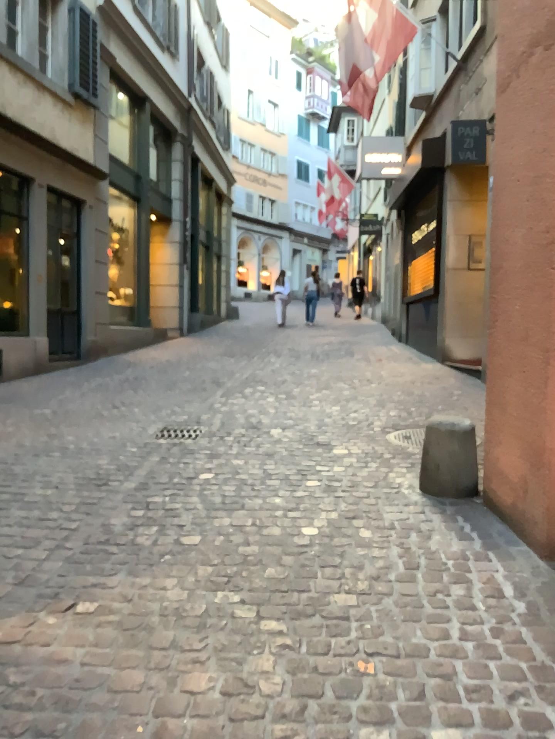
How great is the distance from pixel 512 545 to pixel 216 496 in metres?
1.55

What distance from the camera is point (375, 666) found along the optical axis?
1.95m

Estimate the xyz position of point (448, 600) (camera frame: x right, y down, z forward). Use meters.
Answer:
(0.65, 0.91, 2.35)

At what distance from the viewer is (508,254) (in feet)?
9.86

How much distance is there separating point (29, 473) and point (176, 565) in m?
1.60

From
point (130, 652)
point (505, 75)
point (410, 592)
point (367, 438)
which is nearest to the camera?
point (130, 652)

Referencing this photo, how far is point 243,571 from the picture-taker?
2584 mm

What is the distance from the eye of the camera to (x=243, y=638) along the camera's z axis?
211 cm

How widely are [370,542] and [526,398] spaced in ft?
3.26

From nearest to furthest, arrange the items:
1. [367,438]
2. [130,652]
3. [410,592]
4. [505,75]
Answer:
[130,652] → [410,592] → [505,75] → [367,438]

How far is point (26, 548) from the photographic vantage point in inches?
111

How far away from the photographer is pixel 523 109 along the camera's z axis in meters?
2.92

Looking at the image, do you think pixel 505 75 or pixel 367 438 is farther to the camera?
pixel 367 438

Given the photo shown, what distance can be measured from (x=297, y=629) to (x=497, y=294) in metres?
1.87

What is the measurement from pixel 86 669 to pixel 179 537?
3.31 ft

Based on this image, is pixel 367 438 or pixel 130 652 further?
pixel 367 438

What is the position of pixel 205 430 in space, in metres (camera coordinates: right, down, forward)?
(-0.57, 0.55, 4.97)

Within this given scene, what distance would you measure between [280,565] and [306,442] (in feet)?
6.69

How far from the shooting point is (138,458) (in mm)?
4156

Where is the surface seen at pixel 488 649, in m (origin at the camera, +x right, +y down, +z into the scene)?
(0.70, 0.95, 2.05)

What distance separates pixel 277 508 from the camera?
130 inches

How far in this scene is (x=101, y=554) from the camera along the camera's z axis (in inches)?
108
